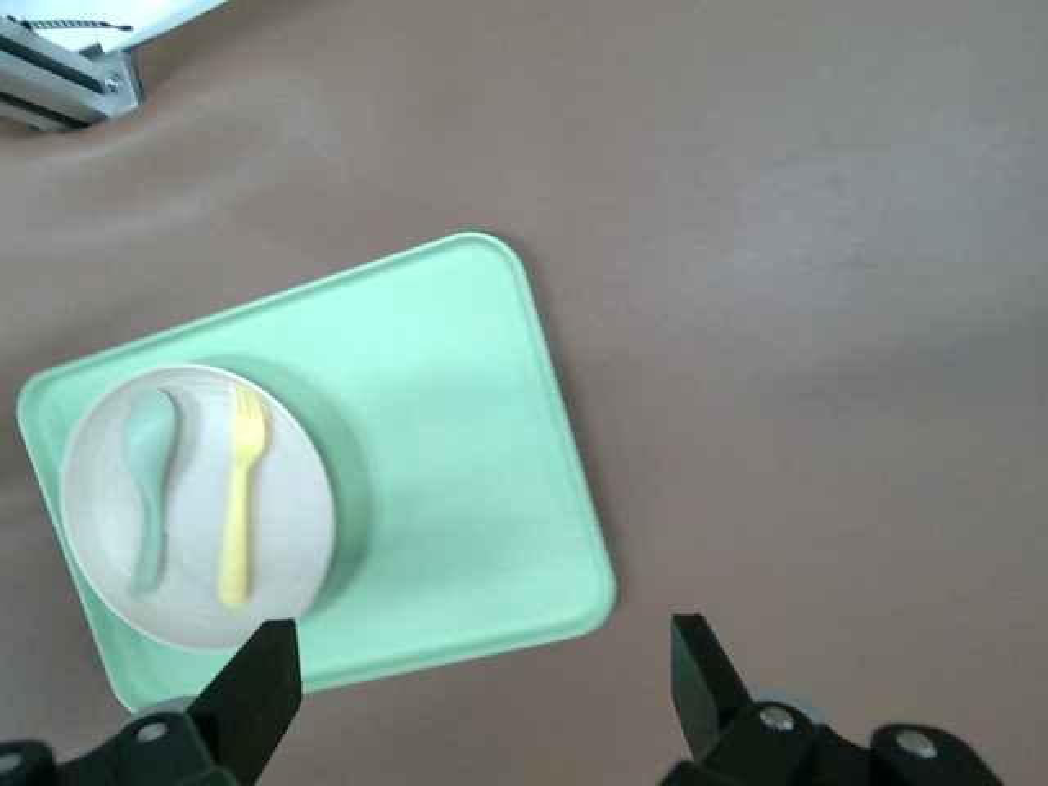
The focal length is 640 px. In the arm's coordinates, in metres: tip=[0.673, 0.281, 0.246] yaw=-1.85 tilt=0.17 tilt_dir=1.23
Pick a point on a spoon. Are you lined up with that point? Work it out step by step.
Spoon: at (151, 424)
Going straight down, the gripper lands at: (571, 450)
Error right in the picture ≈ -0.273 m
Error up in the picture ≈ 0.016 m
Picture right, in the arm's axes = (cos(yaw), sin(yaw)) = (cos(-1.85), sin(-1.85)) = (-0.276, -0.961)
Picture up, in the arm's axes = (-sin(yaw), cos(yaw)) = (0.961, -0.276)
Move = error right × picture right + error up × picture up = -0.273 × (-0.276, -0.961) + 0.016 × (0.961, -0.276) = (0.091, 0.258) m
Target = tip + move = (0.673, 0.281) + (0.091, 0.258) = (0.764, 0.539) m
Distance to move = √(0.091² + 0.258²) = 0.274 m
Lined up (within 0.02 m)? 0.274 ≥ 0.02, so no
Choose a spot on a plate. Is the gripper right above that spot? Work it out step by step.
Plate: at (292, 508)
Going straight down, the gripper lands at: (571, 450)
Error right in the picture ≈ -0.189 m
Error up in the picture ≈ -0.044 m
Picture right, in the arm's axes = (cos(yaw), sin(yaw)) = (cos(-1.85), sin(-1.85)) = (-0.276, -0.961)
Picture up, in the arm's axes = (-sin(yaw), cos(yaw)) = (0.961, -0.276)
Move = error right × picture right + error up × picture up = -0.189 × (-0.276, -0.961) + (-0.044) × (0.961, -0.276) = (0.010, 0.194) m
Target = tip + move = (0.673, 0.281) + (0.010, 0.194) = (0.683, 0.475) m
Distance to move = √(0.010² + 0.194²) = 0.194 m
Lined up (within 0.02 m)? 0.194 ≥ 0.02, so no
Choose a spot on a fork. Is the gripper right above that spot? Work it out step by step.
Fork: at (249, 418)
Going straight down, the gripper lands at: (571, 450)
Error right in the picture ≈ -0.213 m
Error up in the picture ≈ 0.019 m
Picture right, in the arm's axes = (cos(yaw), sin(yaw)) = (cos(-1.85), sin(-1.85)) = (-0.276, -0.961)
Picture up, in the arm's axes = (-sin(yaw), cos(yaw)) = (0.961, -0.276)
Move = error right × picture right + error up × picture up = -0.213 × (-0.276, -0.961) + 0.019 × (0.961, -0.276) = (0.077, 0.199) m
Target = tip + move = (0.673, 0.281) + (0.077, 0.199) = (0.750, 0.480) m
Distance to move = √(0.077² + 0.199²) = 0.213 m
Lined up (within 0.02 m)? 0.213 ≥ 0.02, so no
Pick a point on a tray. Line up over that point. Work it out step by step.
Tray: at (410, 364)
Going straight down, the gripper lands at: (571, 450)
Error right in the picture ≈ -0.104 m
Error up in the picture ≈ 0.053 m
Picture right, in the arm's axes = (cos(yaw), sin(yaw)) = (cos(-1.85), sin(-1.85)) = (-0.276, -0.961)
Picture up, in the arm's axes = (-sin(yaw), cos(yaw)) = (0.961, -0.276)
Move = error right × picture right + error up × picture up = -0.104 × (-0.276, -0.961) + 0.053 × (0.961, -0.276) = (0.080, 0.085) m
Target = tip + move = (0.673, 0.281) + (0.080, 0.085) = (0.753, 0.366) m
Distance to move = √(0.080² + 0.085²) = 0.117 m
Lined up already (within 0.02 m)? 0.117 ≥ 0.02, so no
